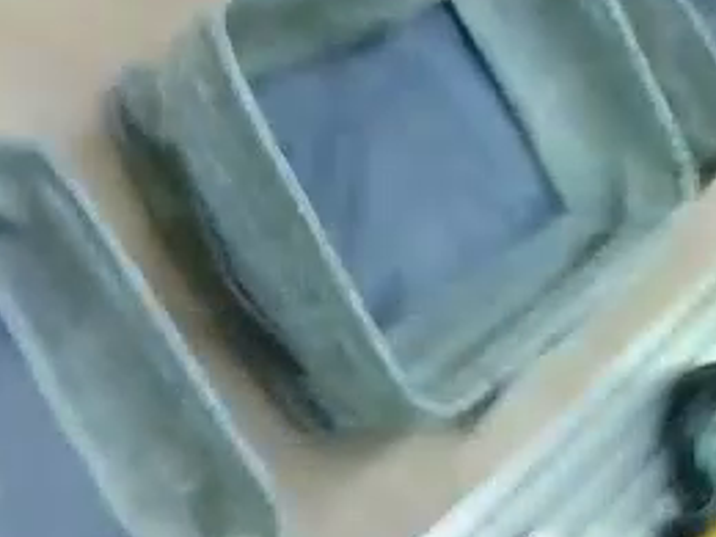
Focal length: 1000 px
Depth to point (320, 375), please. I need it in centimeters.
46.4 cm
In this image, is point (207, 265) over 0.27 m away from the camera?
yep
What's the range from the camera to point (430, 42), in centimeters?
62.1 cm
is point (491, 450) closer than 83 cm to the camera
yep
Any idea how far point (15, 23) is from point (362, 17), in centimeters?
19.5 cm
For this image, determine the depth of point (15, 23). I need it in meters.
0.496 m
